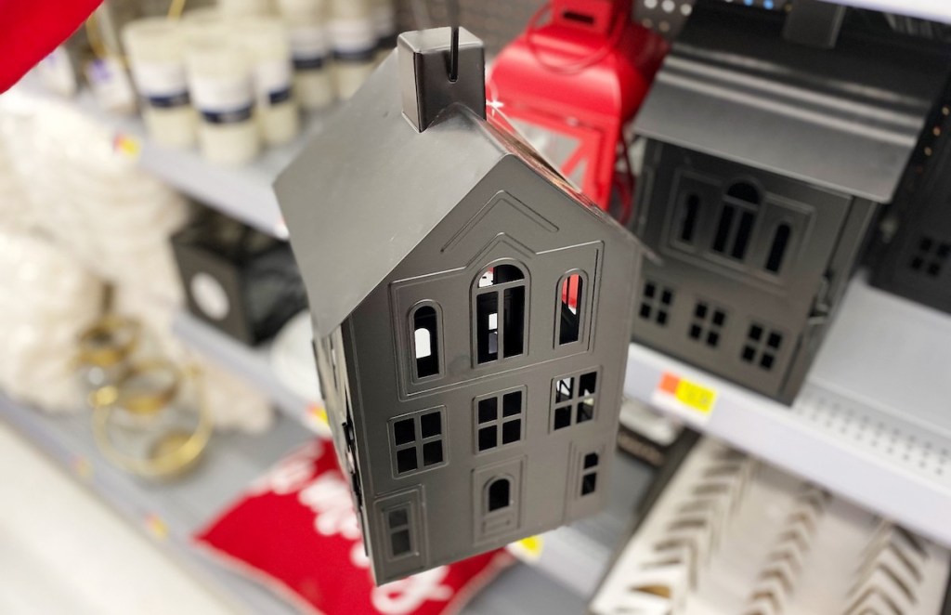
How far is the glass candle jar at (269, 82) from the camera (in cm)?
115.6
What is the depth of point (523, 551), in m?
1.097
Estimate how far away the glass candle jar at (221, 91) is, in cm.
111.1
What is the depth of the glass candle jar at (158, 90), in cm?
114.6
